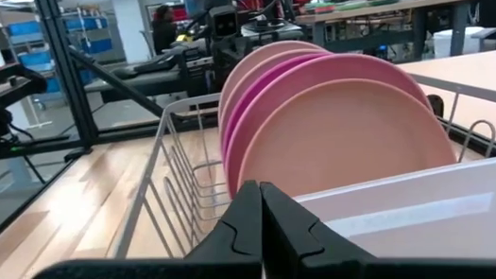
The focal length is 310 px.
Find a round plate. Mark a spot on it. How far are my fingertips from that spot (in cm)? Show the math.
Where the fingertips would meet: pixel (261, 197), depth ≈ 10.9 cm
Round plate: pixel (353, 133), depth ≈ 26.4 cm
Forward = object depth - fingertip depth = 26.4 - 10.9 = 15.5 cm
Right of the fingertips ≈ 9.5 cm
Down from the fingertips ≈ -2.8 cm
Straight-line distance = √(forward² + right² + down²) = √(15.5² + 9.5² + (-2.8)²) = 18.4 cm
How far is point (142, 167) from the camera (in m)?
0.608
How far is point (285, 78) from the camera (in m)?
0.259
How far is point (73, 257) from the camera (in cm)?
38.3
